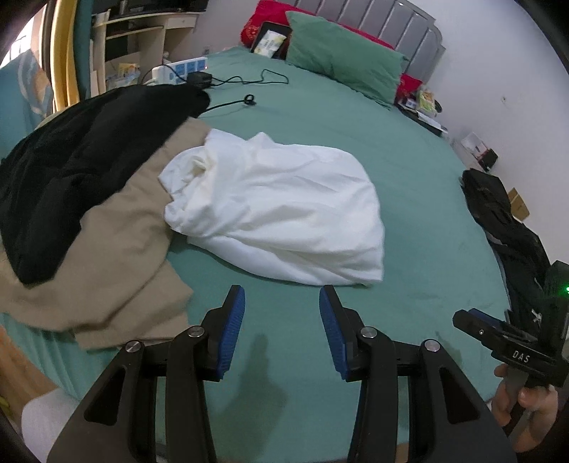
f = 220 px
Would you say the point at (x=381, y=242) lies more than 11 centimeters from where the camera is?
yes

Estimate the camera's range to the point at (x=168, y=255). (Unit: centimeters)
20.7 centimeters

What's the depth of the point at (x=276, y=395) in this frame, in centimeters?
15.8 centimeters

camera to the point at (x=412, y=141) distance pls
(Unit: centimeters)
70.1 centimeters

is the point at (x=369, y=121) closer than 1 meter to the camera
yes

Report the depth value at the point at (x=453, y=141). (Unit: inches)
64.4 inches

